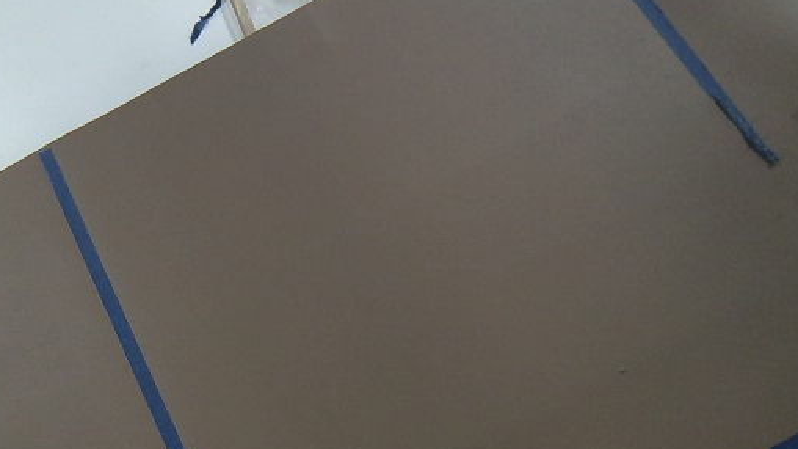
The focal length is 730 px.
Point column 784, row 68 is zero millimetres above the table.
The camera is four hundred forty-two millimetres above the table.
